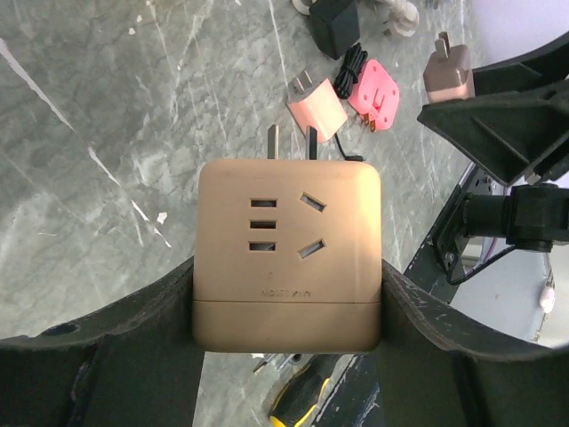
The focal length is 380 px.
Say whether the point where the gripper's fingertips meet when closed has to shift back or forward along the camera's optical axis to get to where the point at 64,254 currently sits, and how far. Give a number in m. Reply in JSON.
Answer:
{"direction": "forward", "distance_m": 0.083}

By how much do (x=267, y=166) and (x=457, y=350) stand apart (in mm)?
73

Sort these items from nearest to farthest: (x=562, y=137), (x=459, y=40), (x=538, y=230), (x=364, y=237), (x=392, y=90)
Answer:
(x=364, y=237) < (x=562, y=137) < (x=392, y=90) < (x=538, y=230) < (x=459, y=40)

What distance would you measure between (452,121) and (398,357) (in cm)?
20.7

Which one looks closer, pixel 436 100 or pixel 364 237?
pixel 364 237

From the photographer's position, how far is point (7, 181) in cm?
21.4

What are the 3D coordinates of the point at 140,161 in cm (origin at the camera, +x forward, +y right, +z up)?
(25.9, -9.5, 3.4)

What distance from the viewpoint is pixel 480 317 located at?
642 millimetres

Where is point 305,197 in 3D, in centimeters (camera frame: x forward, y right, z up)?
(11.4, 0.6, 0.5)

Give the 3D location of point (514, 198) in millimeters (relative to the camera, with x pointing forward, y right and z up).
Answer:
(487, 305, 20)

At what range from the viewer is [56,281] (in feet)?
0.755

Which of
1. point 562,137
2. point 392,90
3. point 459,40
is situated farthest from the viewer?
point 459,40

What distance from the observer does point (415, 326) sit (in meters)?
0.084

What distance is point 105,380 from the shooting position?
7.1 cm

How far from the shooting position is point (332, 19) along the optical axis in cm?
31.0

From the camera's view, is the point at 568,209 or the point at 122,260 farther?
the point at 568,209

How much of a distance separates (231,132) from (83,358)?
0.837 ft

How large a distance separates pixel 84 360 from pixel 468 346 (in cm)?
6.5

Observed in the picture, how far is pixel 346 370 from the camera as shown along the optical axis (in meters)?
0.407

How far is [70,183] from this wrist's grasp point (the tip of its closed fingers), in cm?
15.8

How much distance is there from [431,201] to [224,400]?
1.190ft

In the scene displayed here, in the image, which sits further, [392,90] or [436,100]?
[392,90]

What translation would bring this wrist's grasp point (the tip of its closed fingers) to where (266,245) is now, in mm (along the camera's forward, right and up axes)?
(-36, -9, 9)

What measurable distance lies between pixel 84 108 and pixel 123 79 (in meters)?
0.031

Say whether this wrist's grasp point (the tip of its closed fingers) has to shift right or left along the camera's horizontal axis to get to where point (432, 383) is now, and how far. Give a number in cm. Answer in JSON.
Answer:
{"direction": "right", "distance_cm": 2.5}

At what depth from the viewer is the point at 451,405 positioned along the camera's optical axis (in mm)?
64

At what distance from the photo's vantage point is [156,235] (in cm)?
26.9
